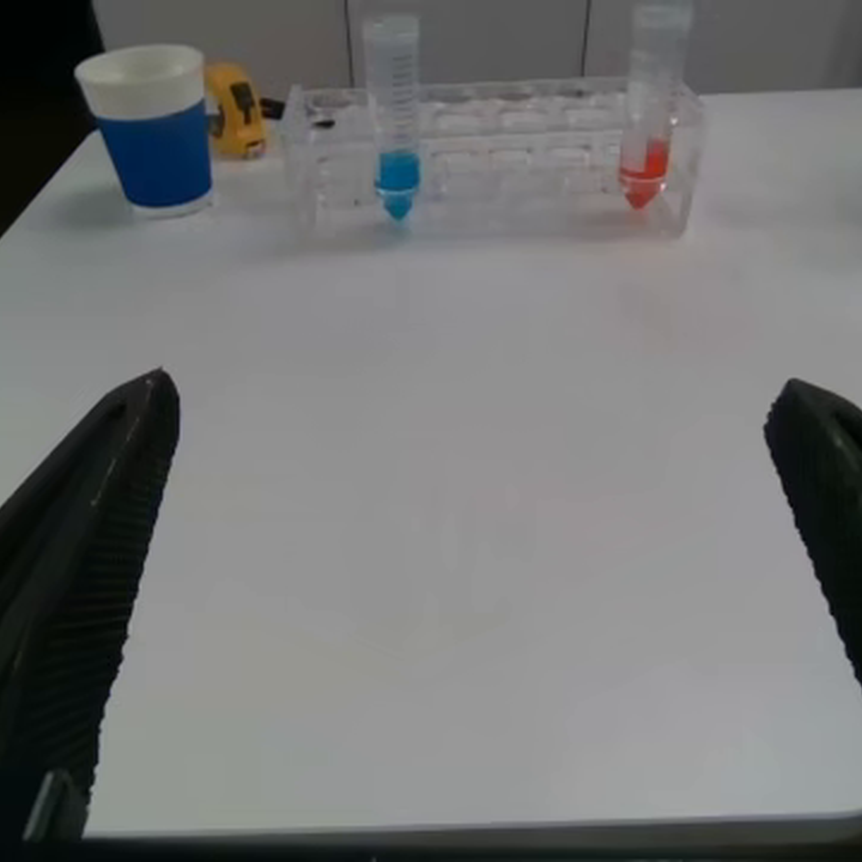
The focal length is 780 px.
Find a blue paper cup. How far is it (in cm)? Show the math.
Position in the image: (140, 82)
Endpoints: (137, 46), (150, 216)
Apparent span = sqrt((150 - 137)**2 + (216 - 46)**2) = 170 px
Actual span ~ 10.8 cm
Depth = focal length * actual span / apparent span = 780 * 10.8 / 170 = 49.6 cm
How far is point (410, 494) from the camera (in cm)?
31.4
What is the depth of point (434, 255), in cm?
46.0
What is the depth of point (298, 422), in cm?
35.0
